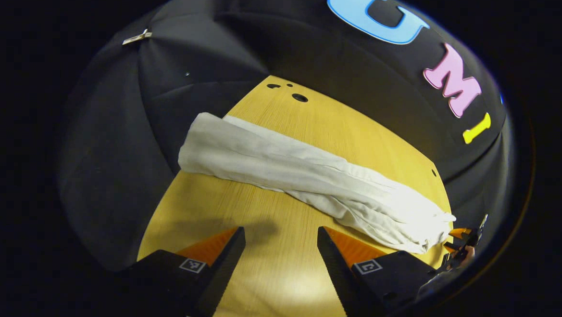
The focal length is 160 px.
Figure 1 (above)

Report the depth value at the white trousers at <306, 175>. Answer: About 24.2 cm.
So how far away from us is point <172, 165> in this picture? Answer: About 55.4 cm.
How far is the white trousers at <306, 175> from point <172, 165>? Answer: About 60.3 cm.
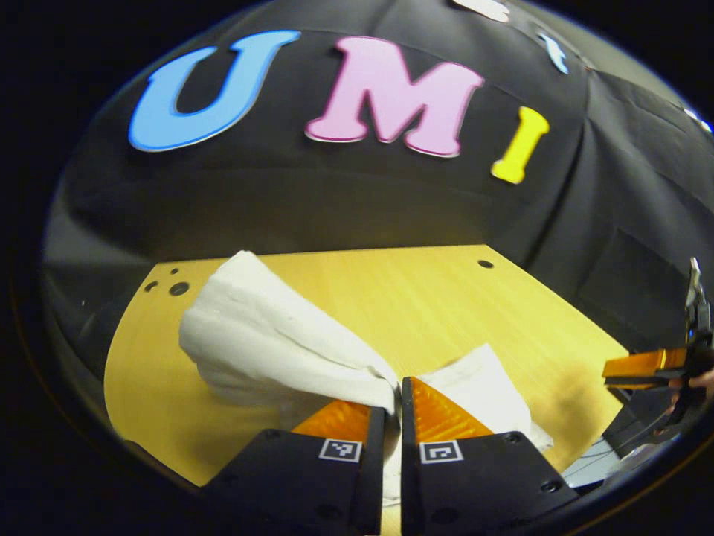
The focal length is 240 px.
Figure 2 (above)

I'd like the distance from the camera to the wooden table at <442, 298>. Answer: About 51.5 cm.
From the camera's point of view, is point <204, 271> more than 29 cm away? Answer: Yes.
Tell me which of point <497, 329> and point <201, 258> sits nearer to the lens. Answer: Point <497, 329>.
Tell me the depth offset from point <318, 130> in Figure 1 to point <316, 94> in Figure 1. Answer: About 17.8 cm.
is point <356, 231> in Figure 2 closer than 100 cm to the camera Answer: Yes.
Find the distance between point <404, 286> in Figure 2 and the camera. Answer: About 54.4 cm.
